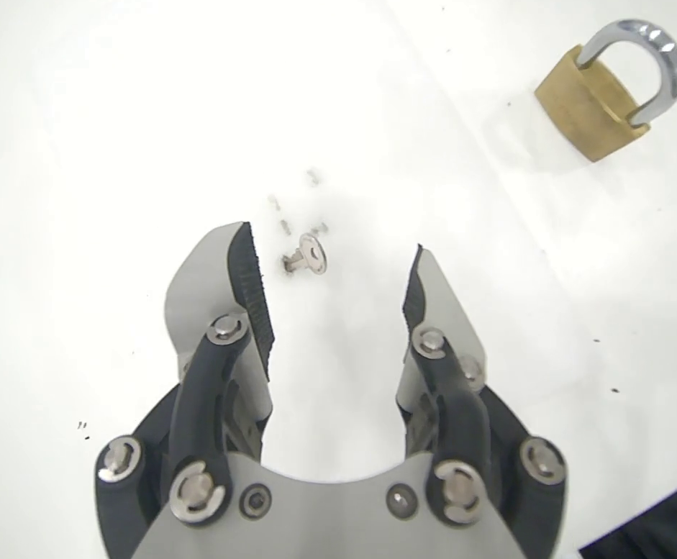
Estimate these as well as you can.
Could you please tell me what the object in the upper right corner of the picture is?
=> It is a brass-coloured padlock with a silver shackle.
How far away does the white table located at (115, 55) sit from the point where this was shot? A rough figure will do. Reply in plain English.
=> The white table located at (115, 55) appears at a camera distance of 0.19 metres.
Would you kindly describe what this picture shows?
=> A robot gripper with open jaws is above a white surface, with a small silver key between the jaw tips and a brass padlock off to one side.
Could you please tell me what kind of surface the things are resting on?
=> A plain white surface.
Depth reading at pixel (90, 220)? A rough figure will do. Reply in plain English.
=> Relative to the camera, pixel (90, 220) sits at a depth of 0.19 metres.
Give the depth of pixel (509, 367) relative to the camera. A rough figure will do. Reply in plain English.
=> The distance from the camera to pixel (509, 367) is 0.16 metres.
